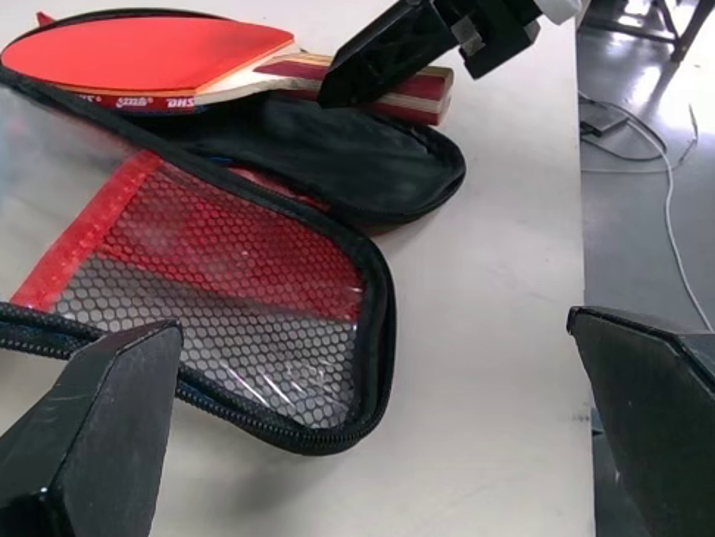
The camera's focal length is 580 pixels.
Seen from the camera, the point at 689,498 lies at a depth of 74 millimeters.
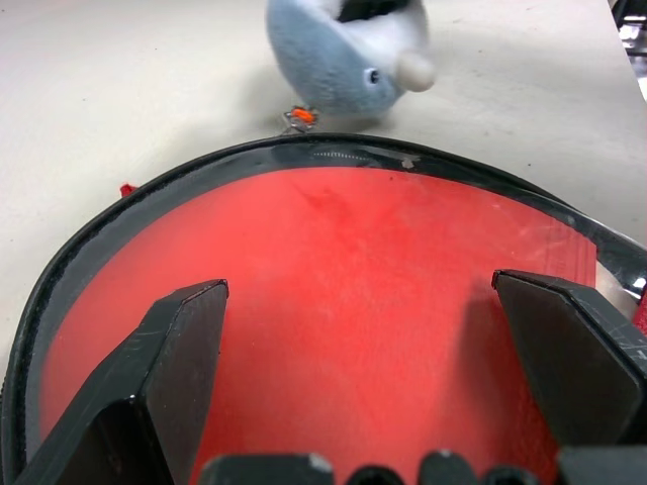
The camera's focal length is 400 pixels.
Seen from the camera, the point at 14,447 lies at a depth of 84 millimeters.
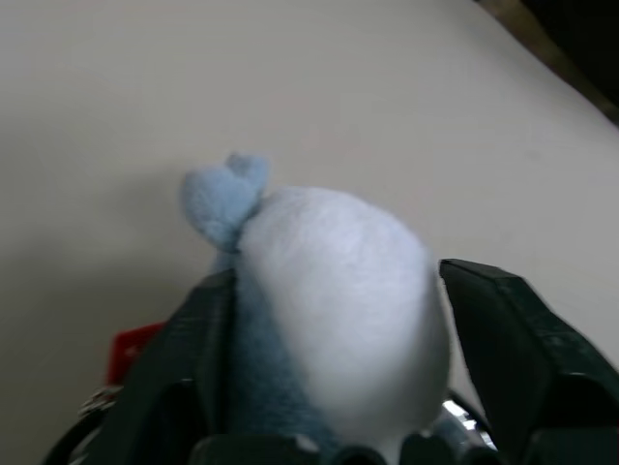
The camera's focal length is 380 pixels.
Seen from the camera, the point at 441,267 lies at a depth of 104 millimeters.
